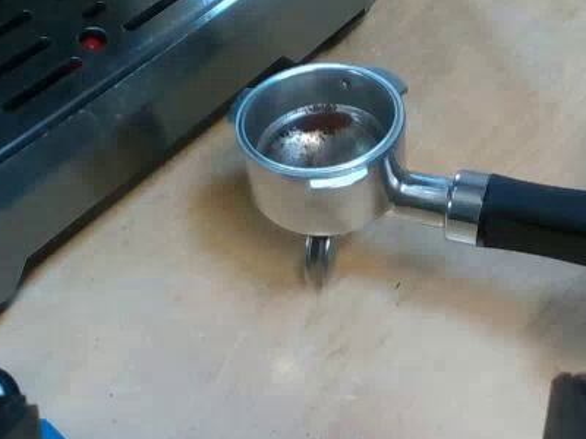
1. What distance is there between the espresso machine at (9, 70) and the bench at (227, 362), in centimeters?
13.3 cm
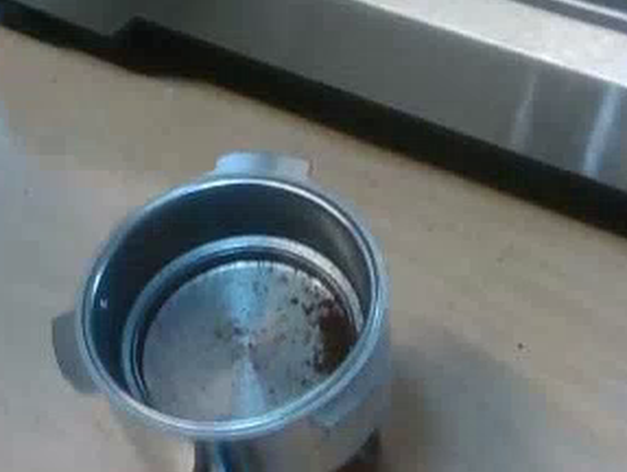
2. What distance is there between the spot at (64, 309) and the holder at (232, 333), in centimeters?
8.4 cm
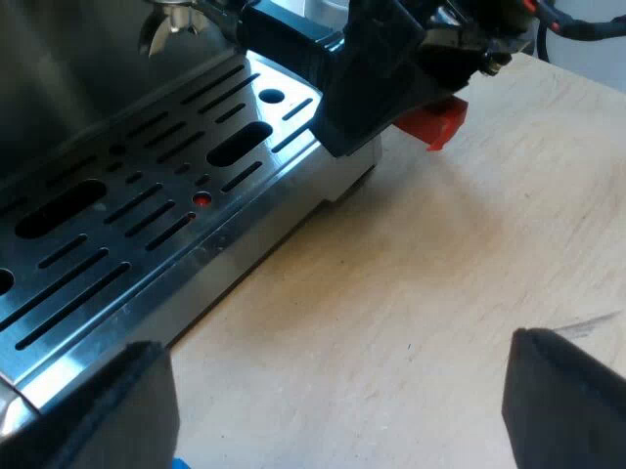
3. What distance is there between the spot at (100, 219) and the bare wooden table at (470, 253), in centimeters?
24.6 cm
